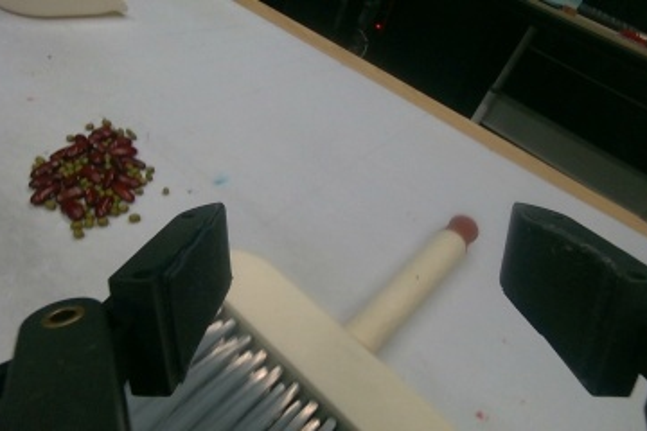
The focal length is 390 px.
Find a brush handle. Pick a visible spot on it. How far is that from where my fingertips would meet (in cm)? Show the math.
Where the fingertips would meet: at (366, 245), depth ≈ 11.2 cm
Brush handle: at (371, 327), depth ≈ 18.9 cm
Forward = object depth - fingertip depth = 18.9 - 11.2 = 7.7 cm
Right of the fingertips ≈ 0.9 cm
Down from the fingertips ≈ 4.6 cm
Straight-line distance = √(forward² + right² + down²) = √(7.7² + 0.9² + 4.6²) = 9.0 cm
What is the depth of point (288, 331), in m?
0.167
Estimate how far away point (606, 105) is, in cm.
134.5
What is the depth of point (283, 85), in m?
0.381
